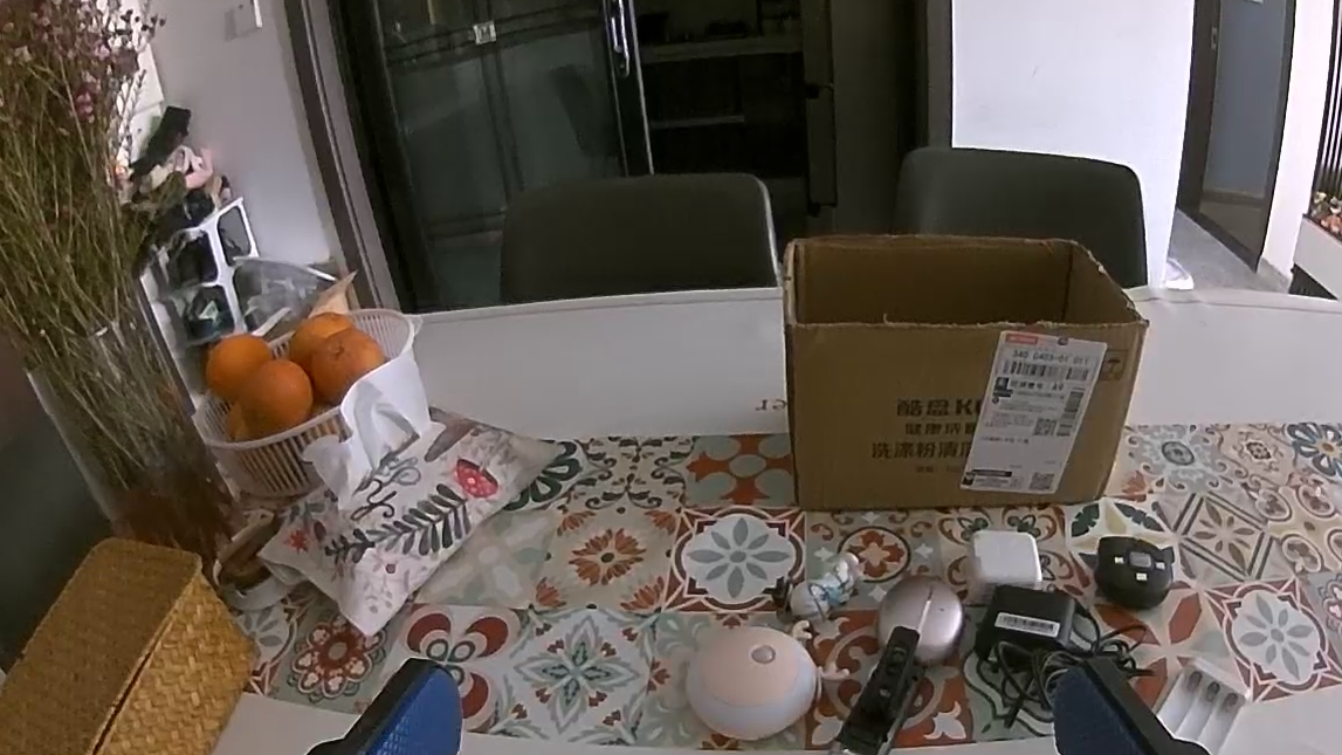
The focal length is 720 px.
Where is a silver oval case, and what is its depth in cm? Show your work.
Pixel: (921, 617)
Endpoints: (886, 595), (959, 638)
Span in pixels = √((959 - 886)² + (638 - 595)²) = 85 px
Actual span ≈ 5.0 cm
Distance from the camera = focal length · actual span / span in pixels = 720 · 5.0 / 85 = 42.4 cm
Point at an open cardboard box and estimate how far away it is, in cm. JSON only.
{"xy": [959, 375], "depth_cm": 43.6}
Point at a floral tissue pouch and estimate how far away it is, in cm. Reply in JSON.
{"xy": [404, 509], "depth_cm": 46.6}
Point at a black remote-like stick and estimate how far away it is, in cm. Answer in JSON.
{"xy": [874, 711], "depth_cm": 35.5}
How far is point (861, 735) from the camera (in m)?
0.35
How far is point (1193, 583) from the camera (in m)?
0.43
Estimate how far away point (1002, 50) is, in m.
1.33
